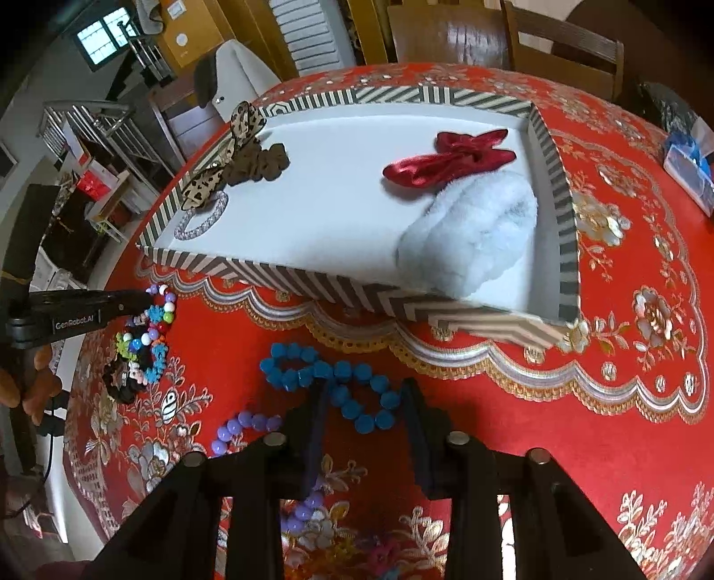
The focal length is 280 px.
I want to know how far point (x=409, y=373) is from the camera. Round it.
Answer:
13 centimetres
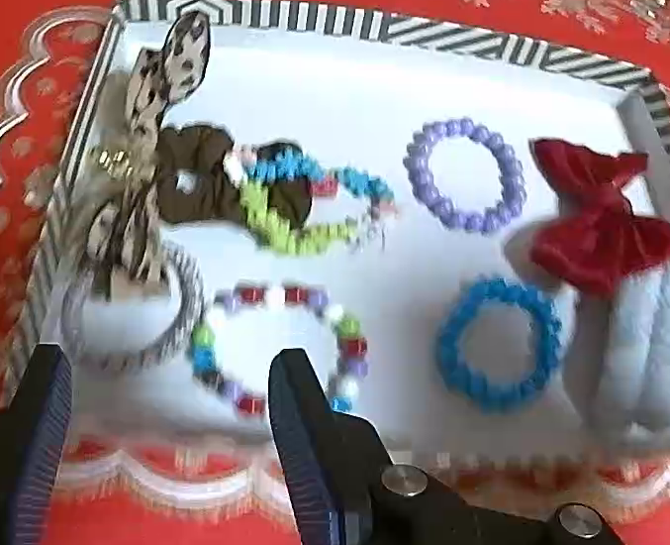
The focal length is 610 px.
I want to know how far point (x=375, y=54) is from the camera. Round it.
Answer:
33 centimetres
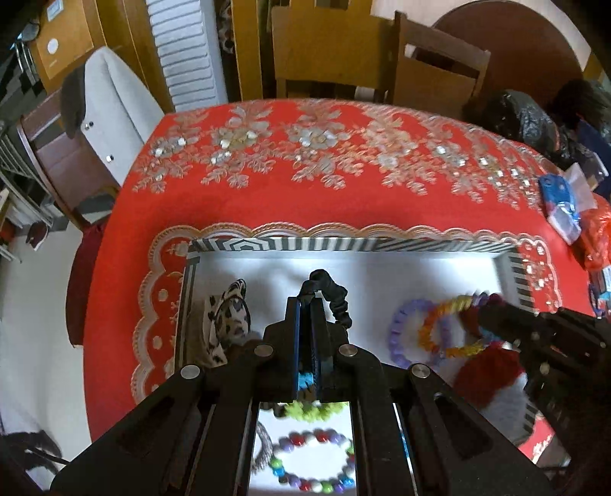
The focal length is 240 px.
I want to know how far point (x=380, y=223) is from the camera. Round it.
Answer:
23 centimetres
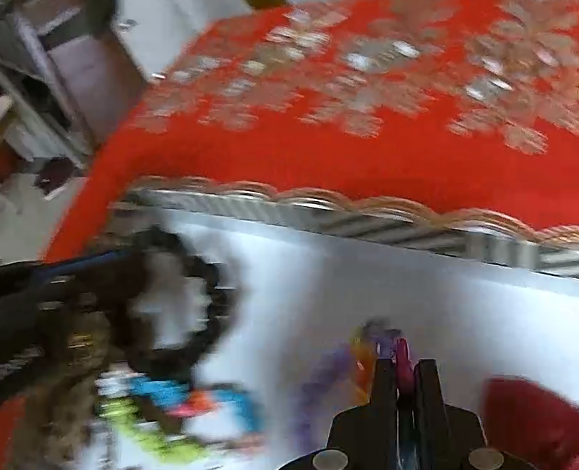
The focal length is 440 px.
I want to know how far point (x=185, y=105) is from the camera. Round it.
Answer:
39 centimetres
